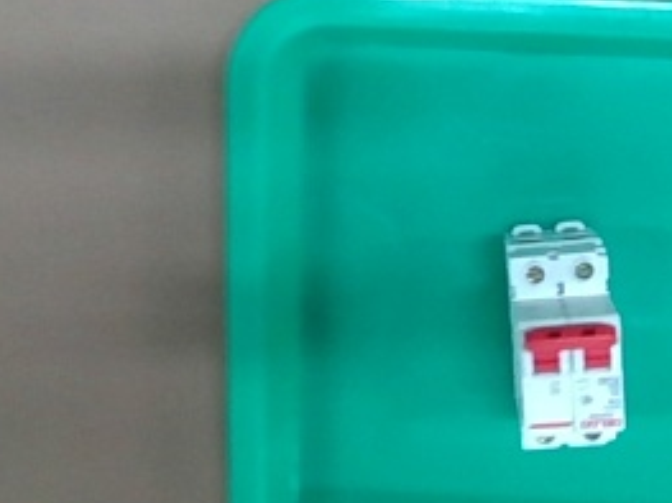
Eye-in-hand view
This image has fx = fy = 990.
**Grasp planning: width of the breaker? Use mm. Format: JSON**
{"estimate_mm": 36}

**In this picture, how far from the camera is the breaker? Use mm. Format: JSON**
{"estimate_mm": 343}

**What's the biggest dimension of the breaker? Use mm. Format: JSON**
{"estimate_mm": 87}

